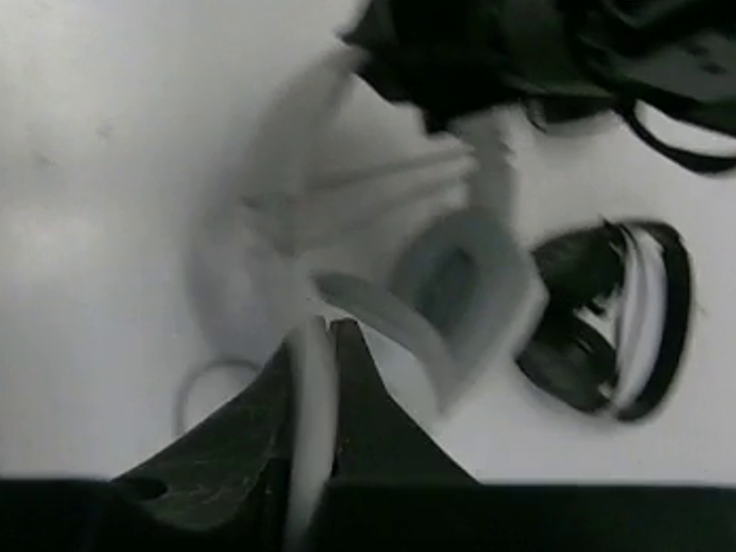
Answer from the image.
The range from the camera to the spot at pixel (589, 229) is 59.6 centimetres.
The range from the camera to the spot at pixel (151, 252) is 48.8 centimetres.
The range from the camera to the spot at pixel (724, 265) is 71.7 centimetres.
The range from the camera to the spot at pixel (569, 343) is 56.4 centimetres.
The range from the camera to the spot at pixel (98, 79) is 47.4 centimetres.
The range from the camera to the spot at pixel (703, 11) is 21.7 centimetres.
